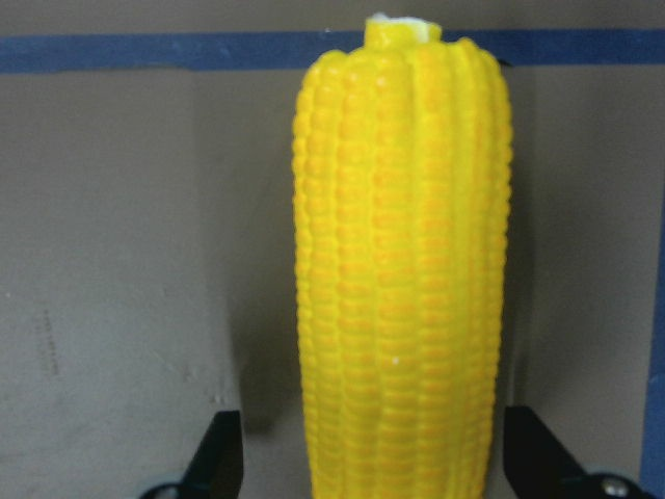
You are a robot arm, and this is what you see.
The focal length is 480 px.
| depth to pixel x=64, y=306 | 14 centimetres |
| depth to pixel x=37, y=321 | 14 centimetres |
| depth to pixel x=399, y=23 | 10 centimetres |
